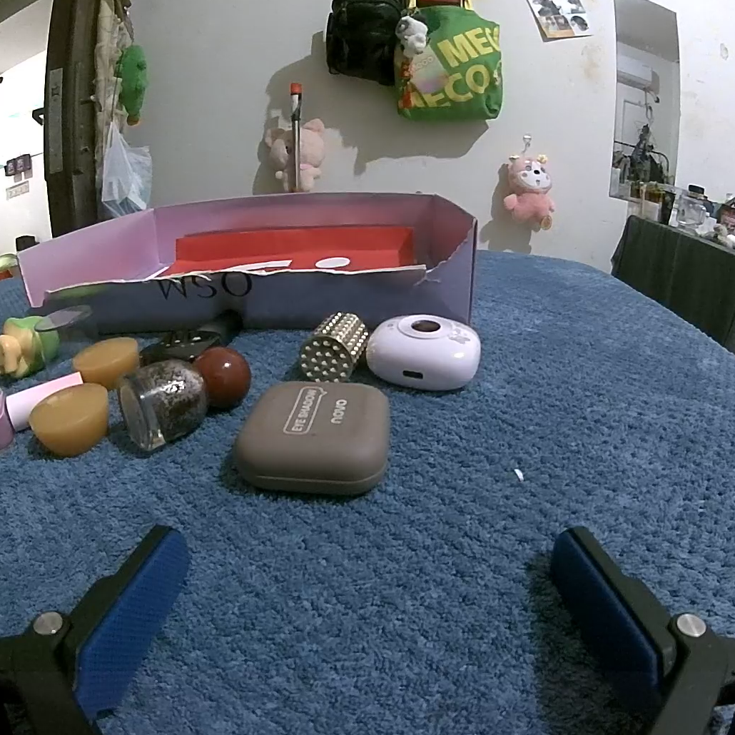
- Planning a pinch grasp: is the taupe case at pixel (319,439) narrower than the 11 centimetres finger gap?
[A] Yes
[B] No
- [A] Yes
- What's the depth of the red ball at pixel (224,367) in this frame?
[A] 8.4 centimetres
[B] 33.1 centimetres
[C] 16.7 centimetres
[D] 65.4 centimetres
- [C] 16.7 centimetres
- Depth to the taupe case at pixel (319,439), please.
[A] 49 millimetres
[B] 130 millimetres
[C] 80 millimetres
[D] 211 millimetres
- [B] 130 millimetres
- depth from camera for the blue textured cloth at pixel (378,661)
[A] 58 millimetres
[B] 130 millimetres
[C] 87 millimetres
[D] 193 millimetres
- [C] 87 millimetres
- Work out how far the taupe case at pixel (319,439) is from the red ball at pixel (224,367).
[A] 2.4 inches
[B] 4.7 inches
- [A] 2.4 inches
